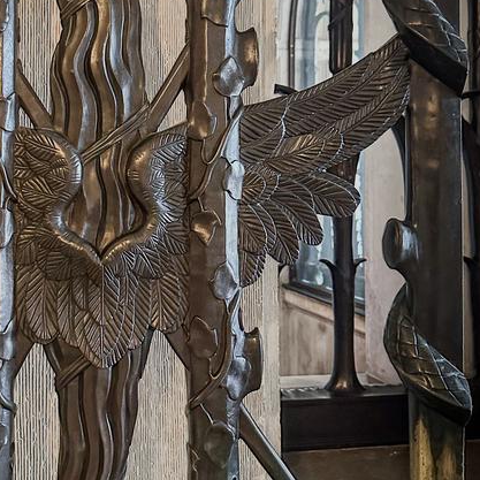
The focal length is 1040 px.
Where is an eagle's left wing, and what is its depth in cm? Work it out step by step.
Location: (312, 155)
Edges: (241, 280), (397, 38)
Span in the image = sqrt((397 - 241)^2 + (280 - 38)^2) = 288 px
Real span: about 27.9 cm
Depth = focal length * real span / span in the image = 1040 * 27.9 / 288 = 100.8 cm
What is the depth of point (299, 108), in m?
1.01
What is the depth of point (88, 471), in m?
0.96
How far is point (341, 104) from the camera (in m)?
1.01
